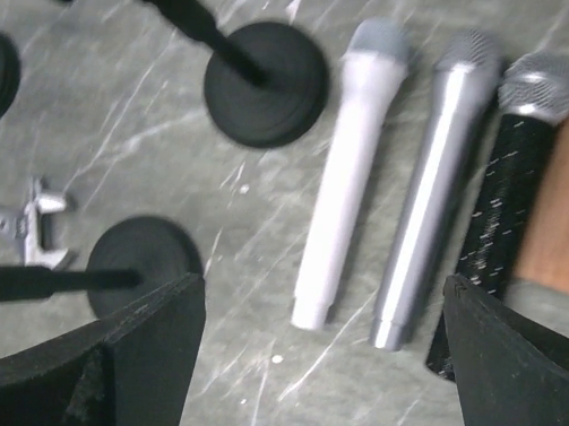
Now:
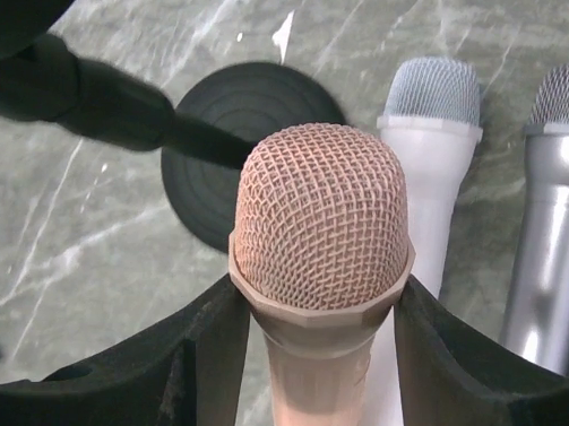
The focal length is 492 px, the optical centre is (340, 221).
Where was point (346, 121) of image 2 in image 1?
[327, 64]
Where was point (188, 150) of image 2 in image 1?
[221, 53]
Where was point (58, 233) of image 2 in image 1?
[127, 126]
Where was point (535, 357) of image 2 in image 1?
[421, 211]
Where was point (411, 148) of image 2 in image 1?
[357, 73]
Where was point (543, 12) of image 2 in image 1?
[461, 3]
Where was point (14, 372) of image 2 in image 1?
[83, 218]
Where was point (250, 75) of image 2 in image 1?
[269, 29]
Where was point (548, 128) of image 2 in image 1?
[444, 65]
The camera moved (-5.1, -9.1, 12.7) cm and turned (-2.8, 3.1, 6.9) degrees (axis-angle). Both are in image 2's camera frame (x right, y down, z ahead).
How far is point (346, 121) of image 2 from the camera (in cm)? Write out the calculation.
Same point in image 1: (327, 64)
Lens distortion: small
Corrected for the turn = (327, 64) rotated by (2.8, -3.1, -6.9) degrees = (279, 41)
Disparity in y = 41 - 121 = -80 px
Pixels from centre = 41 - 221 = -180 px
Depth = (focal length * move down - pixels from centre * move ahead) / disparity = (492 * (-9.1) - (-180) * 12.7) / (-80) = (-4477.2 - (-2286)) / (-80) = -2191.2 / (-80) = 27.4 cm
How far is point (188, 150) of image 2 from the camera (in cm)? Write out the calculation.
Same point in image 1: (221, 53)
Lens distortion: small
Corrected for the turn = (221, 53) rotated by (2.8, -3.1, -6.9) degrees = (169, 41)
Disparity in y = 41 - 150 = -109 px
Pixels from centre = 41 - 221 = -180 px
Depth = (focal length * move down - pixels from centre * move ahead) / disparity = (492 * (-9.1) - (-180) * 12.7) / (-109) = (-4477.2 - (-2286)) / (-109) = -2191.2 / (-109) = 20.1 cm
